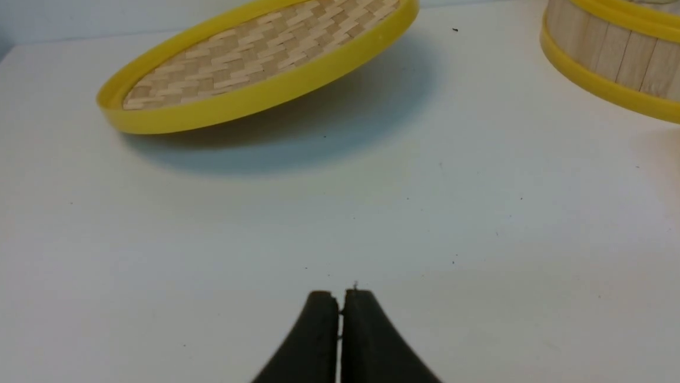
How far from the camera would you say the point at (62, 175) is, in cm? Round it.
The camera is 37 cm from the point at (62, 175).
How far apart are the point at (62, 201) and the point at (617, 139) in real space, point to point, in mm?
Roughly 379 mm.
